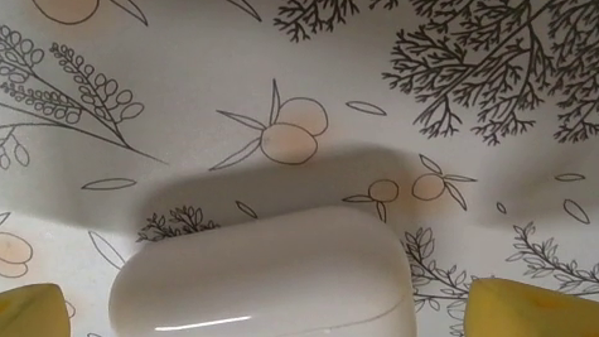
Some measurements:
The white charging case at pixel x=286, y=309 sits 0.089m from the camera.
